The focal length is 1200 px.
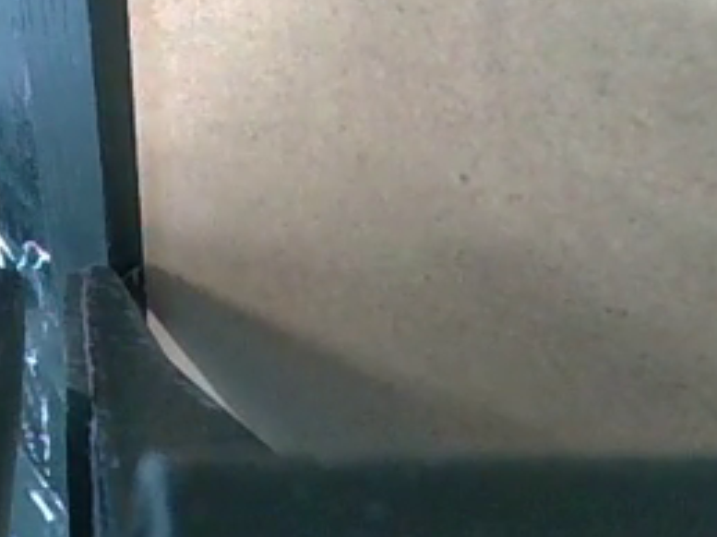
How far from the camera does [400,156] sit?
122mm

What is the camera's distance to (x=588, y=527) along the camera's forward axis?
1.41 inches

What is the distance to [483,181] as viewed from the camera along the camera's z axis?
0.376 ft

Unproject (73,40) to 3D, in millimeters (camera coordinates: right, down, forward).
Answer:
(-38, -31, 158)

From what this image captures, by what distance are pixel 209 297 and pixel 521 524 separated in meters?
0.13

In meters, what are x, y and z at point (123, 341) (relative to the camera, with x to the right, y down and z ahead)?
(-0.022, 0.007, 0.112)

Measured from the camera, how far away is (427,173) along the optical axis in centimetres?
12.1

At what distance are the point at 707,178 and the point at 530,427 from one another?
37 millimetres

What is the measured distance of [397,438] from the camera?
14.3cm

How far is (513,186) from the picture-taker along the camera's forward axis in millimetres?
112

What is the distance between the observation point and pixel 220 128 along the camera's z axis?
14.6cm

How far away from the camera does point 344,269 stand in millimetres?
138

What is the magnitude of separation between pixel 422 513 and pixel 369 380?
108 millimetres

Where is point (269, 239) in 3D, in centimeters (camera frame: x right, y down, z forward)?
(-1.1, -0.4, 14.8)

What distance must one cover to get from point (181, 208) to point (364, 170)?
0.134 ft

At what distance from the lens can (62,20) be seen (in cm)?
16.0
